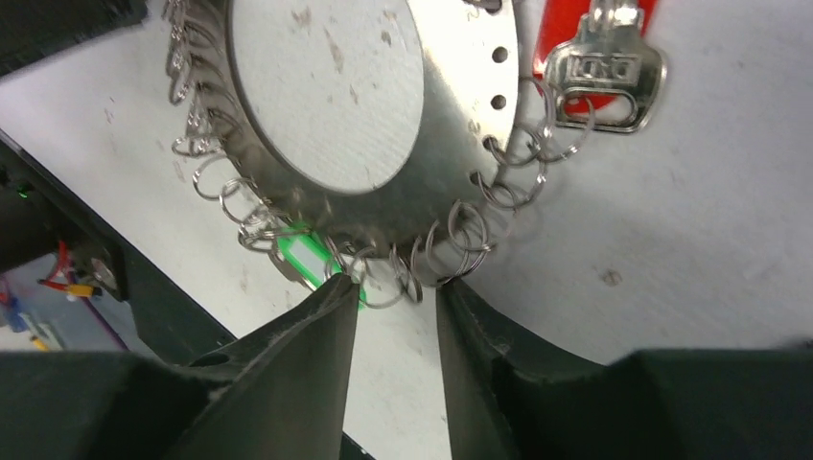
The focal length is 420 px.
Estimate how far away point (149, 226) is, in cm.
27.6
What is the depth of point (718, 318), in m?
0.106
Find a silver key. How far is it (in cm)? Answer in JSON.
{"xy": [605, 64], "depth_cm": 9.4}
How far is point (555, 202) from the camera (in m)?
0.116
